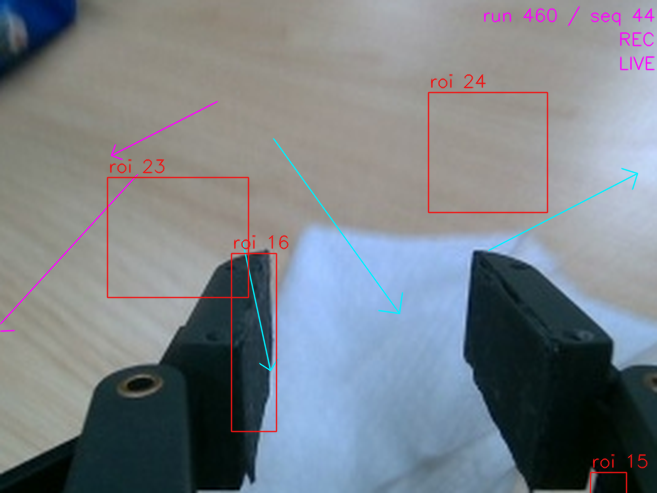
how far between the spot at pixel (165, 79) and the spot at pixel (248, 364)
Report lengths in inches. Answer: The vector from the spot at pixel (165, 79) to the spot at pixel (248, 364) has a length of 7.6 inches.
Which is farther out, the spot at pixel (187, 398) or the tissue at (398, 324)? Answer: Between the spot at pixel (187, 398) and the tissue at (398, 324), the greater distance from the camera belongs to the tissue at (398, 324).
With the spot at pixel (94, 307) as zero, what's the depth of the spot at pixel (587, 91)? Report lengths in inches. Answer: The depth gap between the spot at pixel (94, 307) and the farther spot at pixel (587, 91) is 2.2 inches.
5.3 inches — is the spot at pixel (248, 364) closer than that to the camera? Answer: yes
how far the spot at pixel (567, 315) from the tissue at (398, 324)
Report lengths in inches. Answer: Measured point to point, the spot at pixel (567, 315) and the tissue at (398, 324) are 3.1 inches apart.
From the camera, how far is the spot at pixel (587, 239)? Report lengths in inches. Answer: The camera sees the spot at pixel (587, 239) at a depth of 6.7 inches.
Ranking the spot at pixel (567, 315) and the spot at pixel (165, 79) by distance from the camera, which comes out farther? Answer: In this photo, of the spot at pixel (567, 315) and the spot at pixel (165, 79), the more distant one is the spot at pixel (165, 79).
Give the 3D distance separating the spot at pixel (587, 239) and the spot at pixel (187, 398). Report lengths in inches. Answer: The direct distance between the spot at pixel (587, 239) and the spot at pixel (187, 398) works out to 5.8 inches.
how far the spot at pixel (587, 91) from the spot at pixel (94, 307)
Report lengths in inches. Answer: The vector from the spot at pixel (587, 91) to the spot at pixel (94, 307) has a length of 8.0 inches.
